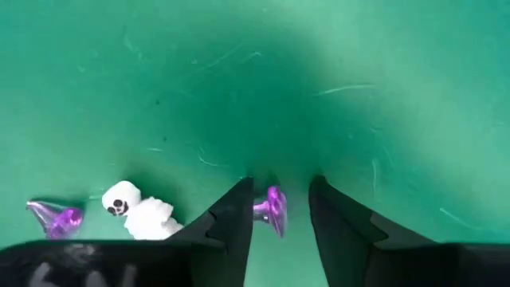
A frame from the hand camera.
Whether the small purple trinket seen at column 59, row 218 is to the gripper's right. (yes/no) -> no
